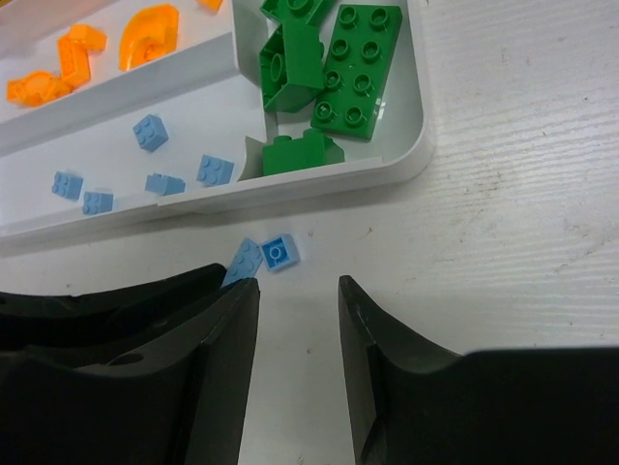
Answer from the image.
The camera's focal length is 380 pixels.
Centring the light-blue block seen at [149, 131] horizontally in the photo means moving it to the right.
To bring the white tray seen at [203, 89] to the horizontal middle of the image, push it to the right.
